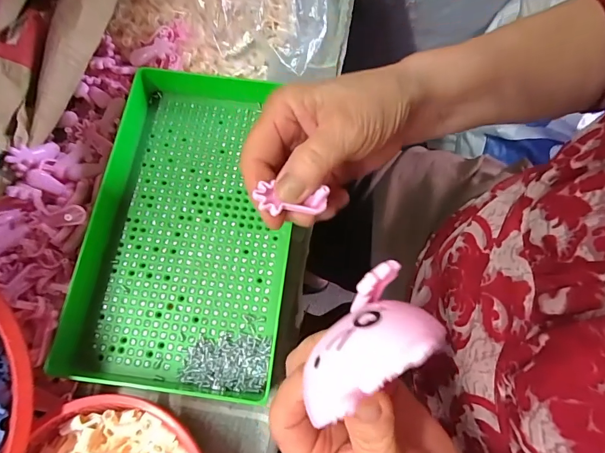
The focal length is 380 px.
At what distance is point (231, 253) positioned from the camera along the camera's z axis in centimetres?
29.6

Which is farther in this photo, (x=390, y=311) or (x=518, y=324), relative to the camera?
(x=518, y=324)

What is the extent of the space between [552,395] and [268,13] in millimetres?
372

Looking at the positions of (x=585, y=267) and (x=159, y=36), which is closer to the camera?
(x=585, y=267)

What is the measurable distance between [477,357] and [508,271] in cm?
6.4

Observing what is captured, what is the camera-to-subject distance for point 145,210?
30.6 cm

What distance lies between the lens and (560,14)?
28.1 cm

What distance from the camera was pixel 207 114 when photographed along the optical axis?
334mm

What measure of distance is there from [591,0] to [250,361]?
0.37m

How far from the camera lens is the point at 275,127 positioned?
209mm

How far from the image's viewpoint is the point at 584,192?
22.3cm

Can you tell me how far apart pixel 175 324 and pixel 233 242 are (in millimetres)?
74

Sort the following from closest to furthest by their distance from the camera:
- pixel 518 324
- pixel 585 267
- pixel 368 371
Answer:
pixel 368 371 → pixel 585 267 → pixel 518 324

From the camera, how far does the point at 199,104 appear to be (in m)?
0.34

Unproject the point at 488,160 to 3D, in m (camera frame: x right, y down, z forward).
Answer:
(0.232, -0.083, 0.472)

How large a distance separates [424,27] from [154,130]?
19.62 inches

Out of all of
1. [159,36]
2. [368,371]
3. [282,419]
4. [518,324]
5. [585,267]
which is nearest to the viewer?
[368,371]

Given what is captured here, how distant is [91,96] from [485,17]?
0.63 m

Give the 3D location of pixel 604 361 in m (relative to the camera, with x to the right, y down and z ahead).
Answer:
(0.137, 0.062, 0.172)

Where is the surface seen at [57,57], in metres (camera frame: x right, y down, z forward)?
(-0.194, -0.134, 0.298)

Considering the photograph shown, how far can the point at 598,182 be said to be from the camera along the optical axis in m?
0.22

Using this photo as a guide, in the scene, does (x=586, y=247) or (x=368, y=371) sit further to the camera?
(x=586, y=247)

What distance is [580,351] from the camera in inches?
7.04
